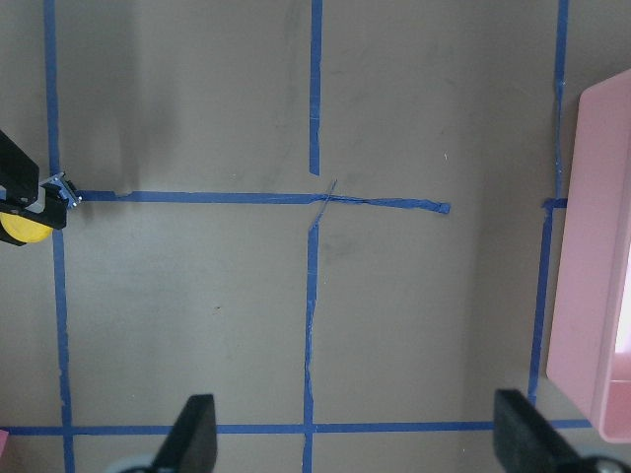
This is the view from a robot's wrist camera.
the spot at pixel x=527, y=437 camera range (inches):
5
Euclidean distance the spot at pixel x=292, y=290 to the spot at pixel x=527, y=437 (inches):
13
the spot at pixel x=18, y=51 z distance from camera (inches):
16
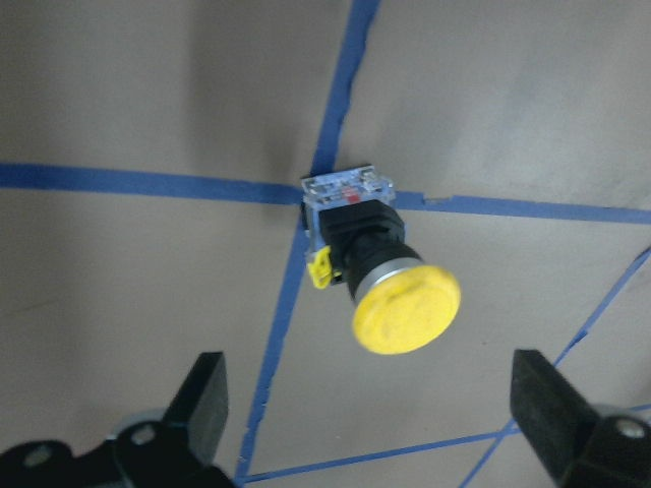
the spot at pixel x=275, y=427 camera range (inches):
13
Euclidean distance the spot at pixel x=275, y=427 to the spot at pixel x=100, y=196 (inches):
8
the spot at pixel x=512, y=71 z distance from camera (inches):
8
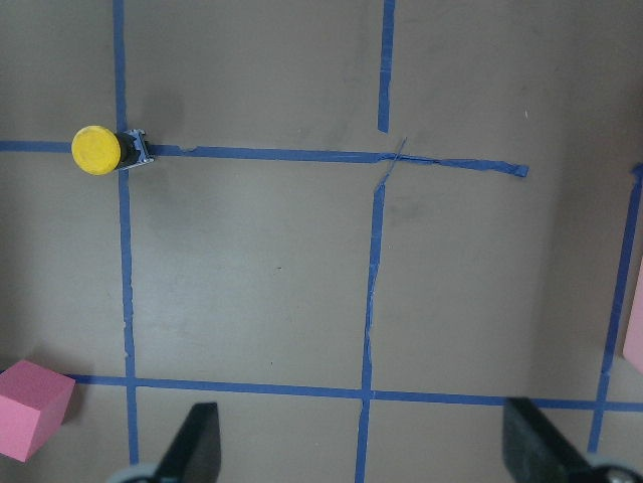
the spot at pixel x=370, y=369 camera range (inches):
18
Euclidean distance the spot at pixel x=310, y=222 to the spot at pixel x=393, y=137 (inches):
4
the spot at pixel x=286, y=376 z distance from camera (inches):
19
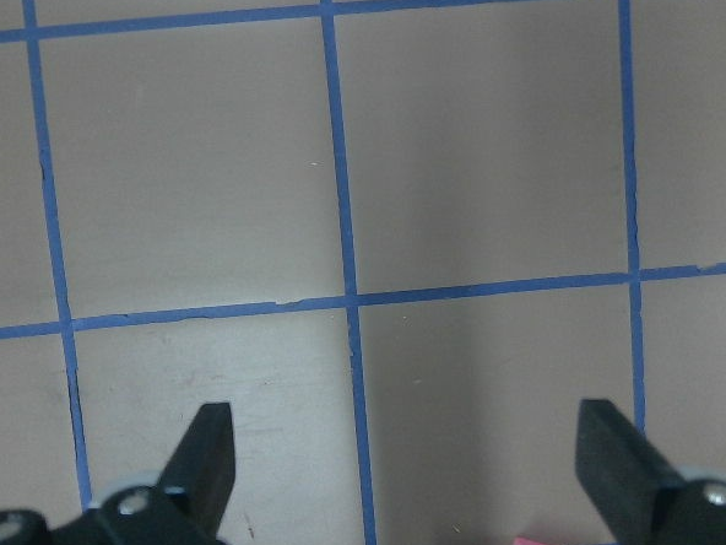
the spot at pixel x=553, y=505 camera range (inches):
20
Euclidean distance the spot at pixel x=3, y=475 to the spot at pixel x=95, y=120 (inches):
12
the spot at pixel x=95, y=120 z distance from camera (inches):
18
